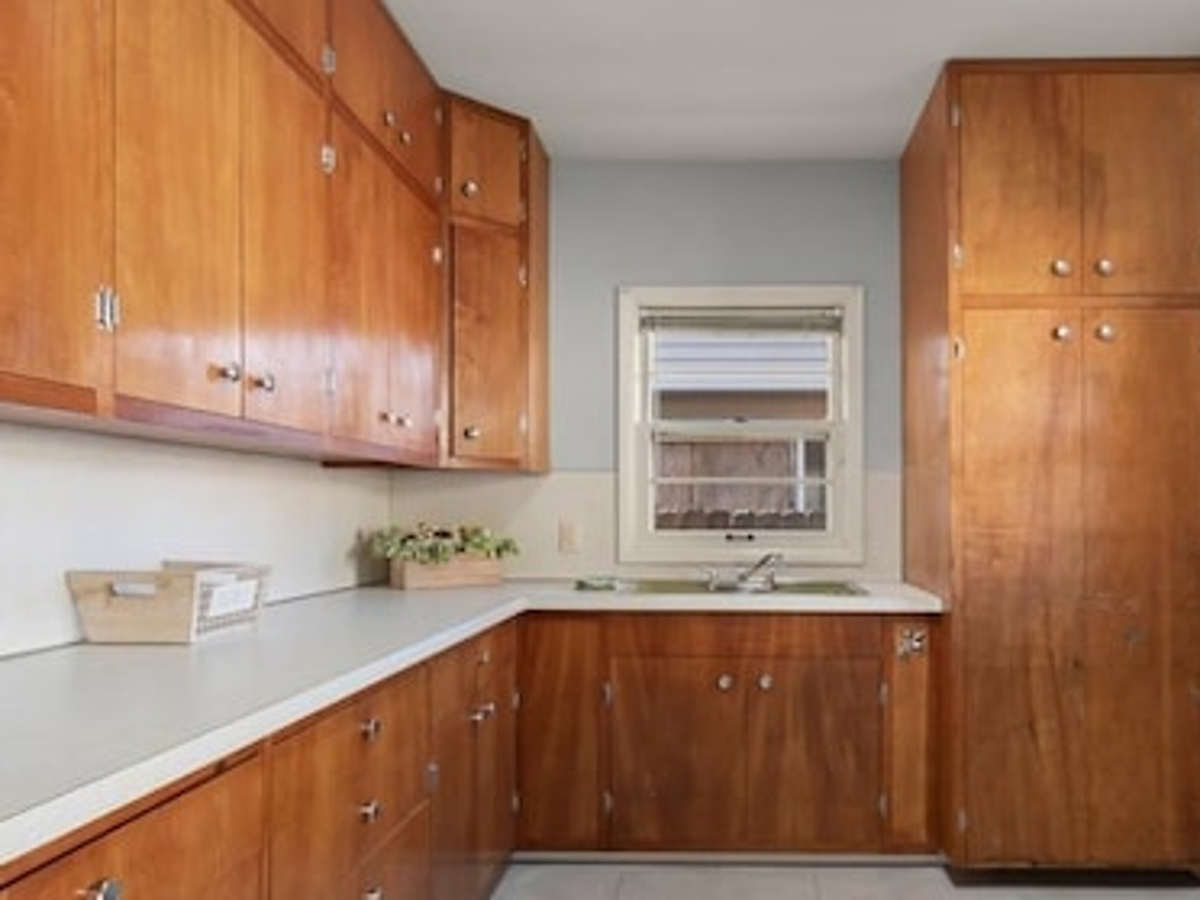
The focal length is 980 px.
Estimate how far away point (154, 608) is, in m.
1.938
